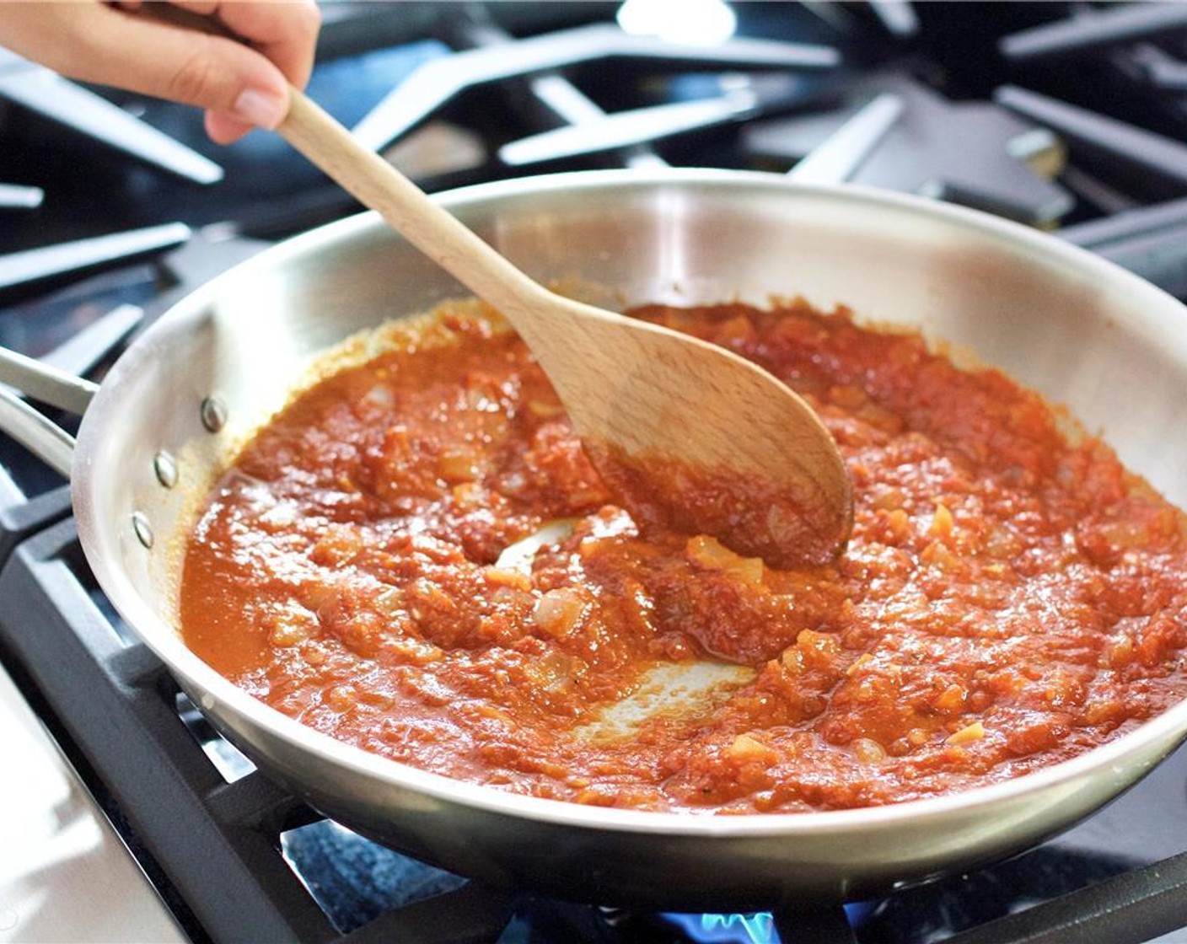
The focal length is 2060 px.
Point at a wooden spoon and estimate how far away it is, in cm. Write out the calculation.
Position in the image: (634, 383)
Endpoints: (287, 118), (843, 545)
Size in the image = √((843 - 287)² + (545 - 118)²) = 701 px
Physical size ≈ 18.8 cm
Depth = focal length · physical size / size in the image = 2060 · 18.8 / 701 = 55.2 cm
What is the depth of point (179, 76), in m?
0.522
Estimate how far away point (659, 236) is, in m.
0.627
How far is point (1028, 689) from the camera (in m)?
0.497
